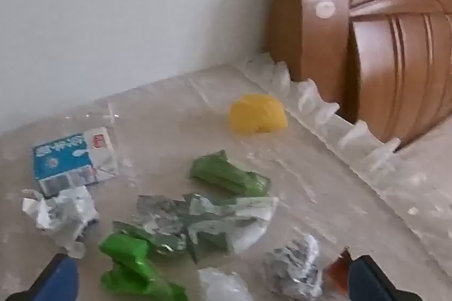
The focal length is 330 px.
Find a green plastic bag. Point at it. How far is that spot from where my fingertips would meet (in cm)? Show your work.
Where the fingertips would meet: pixel (212, 257), depth ≈ 13.1 cm
Green plastic bag: pixel (214, 168), depth ≈ 40.3 cm
Ahead = object depth − fingertip depth = 40.3 − 13.1 = 27.2 cm
Right of the fingertips ≈ 0.2 cm
Down from the fingertips ≈ -3.8 cm
Distance = √(ahead² + right² + down²) = √(27.2² + 0.2² + (-3.8)²) = 27.5 cm
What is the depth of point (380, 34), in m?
0.623
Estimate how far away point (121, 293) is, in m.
0.309
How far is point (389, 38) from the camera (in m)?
0.639
